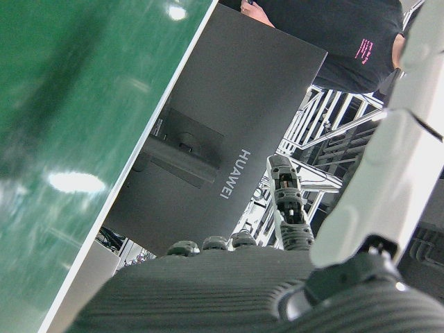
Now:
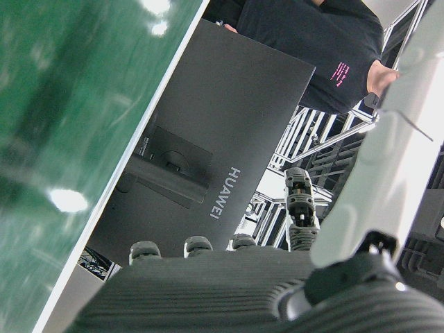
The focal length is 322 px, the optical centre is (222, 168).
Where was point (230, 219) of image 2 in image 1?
[240, 200]
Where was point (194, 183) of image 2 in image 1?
[206, 163]
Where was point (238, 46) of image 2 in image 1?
[251, 30]
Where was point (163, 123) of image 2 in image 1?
[177, 106]
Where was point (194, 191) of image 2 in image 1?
[206, 171]
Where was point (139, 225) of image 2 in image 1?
[152, 203]
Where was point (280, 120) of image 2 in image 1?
[290, 106]
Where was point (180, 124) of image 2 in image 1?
[193, 106]
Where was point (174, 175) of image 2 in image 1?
[187, 155]
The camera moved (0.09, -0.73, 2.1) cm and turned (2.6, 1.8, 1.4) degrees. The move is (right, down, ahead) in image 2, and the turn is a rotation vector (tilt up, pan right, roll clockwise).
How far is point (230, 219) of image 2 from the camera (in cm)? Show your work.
Same point in image 1: (240, 200)
Lens distortion: small
With the camera's turn undone = (240, 200) rotated by (-2.6, -1.8, -1.4) degrees = (231, 214)
Disparity in y = 214 - 219 = -5 px, too small to triangulate
Depth ≈ 60.9 cm
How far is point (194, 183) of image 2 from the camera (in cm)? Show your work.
Same point in image 1: (206, 163)
Lens distortion: small
With the camera's turn undone = (206, 163) rotated by (-2.6, -1.8, -1.4) degrees = (196, 178)
Disparity in y = 178 - 183 = -5 px, too small to triangulate
Depth ≈ 54.6 cm
